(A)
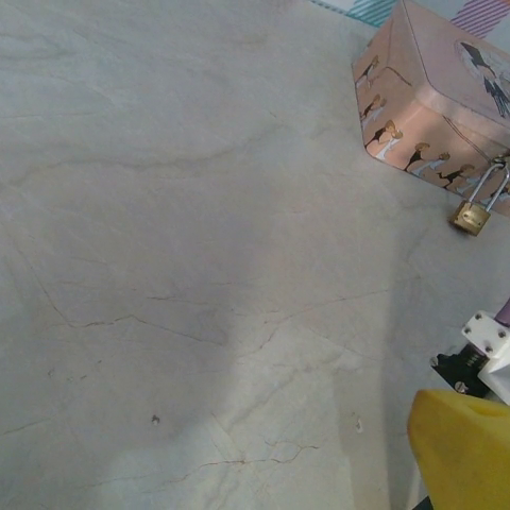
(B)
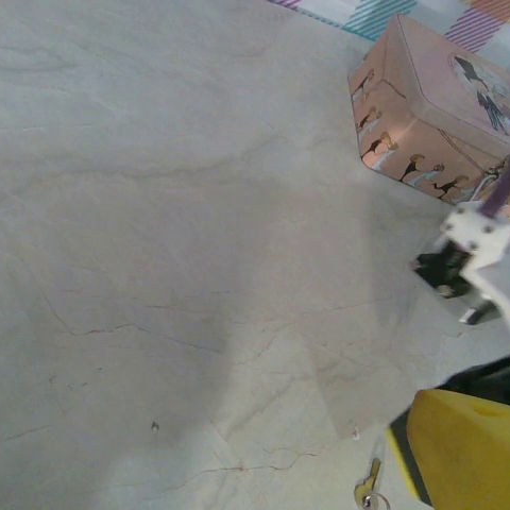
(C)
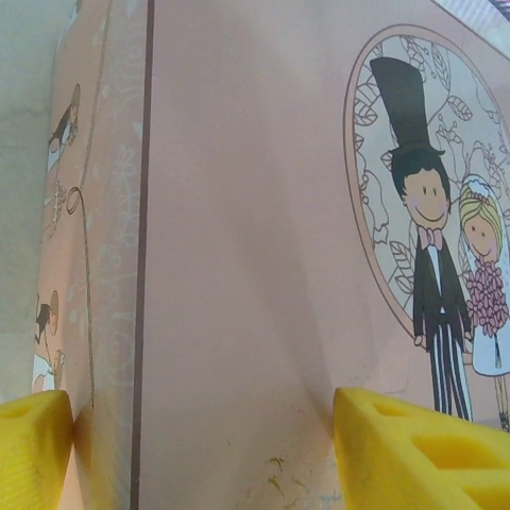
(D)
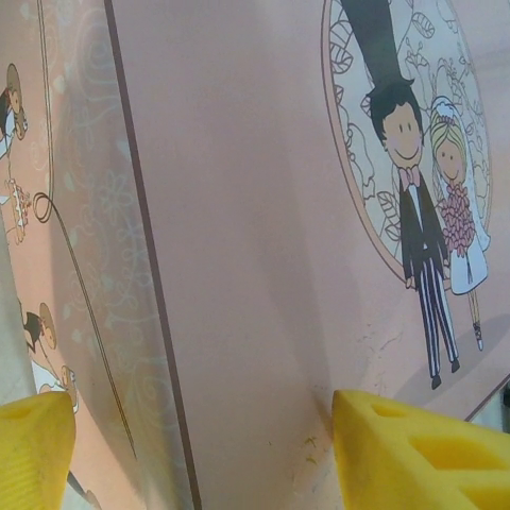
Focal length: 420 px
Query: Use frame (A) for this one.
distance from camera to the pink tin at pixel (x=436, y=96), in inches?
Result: I'd estimate 14.4 inches.
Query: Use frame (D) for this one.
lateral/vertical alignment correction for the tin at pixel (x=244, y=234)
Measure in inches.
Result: You'd go 0.3 inches right and 1.6 inches up.
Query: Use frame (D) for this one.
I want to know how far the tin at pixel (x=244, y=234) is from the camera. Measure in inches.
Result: Depth: 3.2 inches.
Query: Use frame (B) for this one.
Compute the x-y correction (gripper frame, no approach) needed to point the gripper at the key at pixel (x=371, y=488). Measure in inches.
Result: Translate 4.3 inches right and 6.7 inches down.
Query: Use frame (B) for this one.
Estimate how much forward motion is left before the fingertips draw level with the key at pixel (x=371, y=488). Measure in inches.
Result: 3.9 inches.
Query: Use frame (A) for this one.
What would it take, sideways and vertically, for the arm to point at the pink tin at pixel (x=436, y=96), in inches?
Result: 8.4 inches right and 1.6 inches up, then it's aligned.
